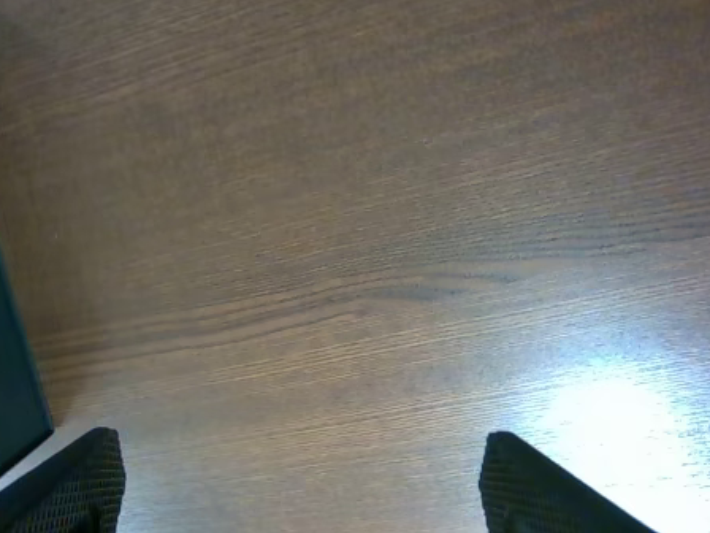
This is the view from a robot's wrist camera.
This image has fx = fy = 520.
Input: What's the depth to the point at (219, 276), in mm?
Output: 340
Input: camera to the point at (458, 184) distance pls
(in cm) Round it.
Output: 33
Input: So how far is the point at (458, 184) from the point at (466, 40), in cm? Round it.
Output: 8
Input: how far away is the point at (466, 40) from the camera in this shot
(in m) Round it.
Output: 0.31
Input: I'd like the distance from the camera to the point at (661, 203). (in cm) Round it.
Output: 32
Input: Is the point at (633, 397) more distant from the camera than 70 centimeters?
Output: No
